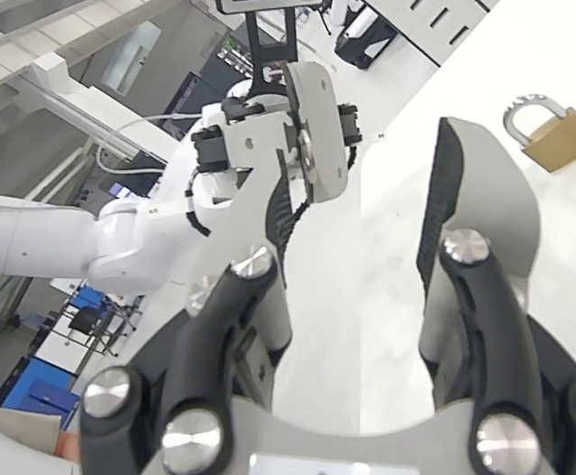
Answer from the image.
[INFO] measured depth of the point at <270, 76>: 28.0 cm
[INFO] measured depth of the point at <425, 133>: 50.5 cm
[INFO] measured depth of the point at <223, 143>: 21.1 cm
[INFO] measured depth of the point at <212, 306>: 8.5 cm
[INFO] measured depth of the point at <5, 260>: 52.0 cm
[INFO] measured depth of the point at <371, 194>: 57.2 cm
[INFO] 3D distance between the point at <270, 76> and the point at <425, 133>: 29.1 cm
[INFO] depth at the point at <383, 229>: 48.6 cm
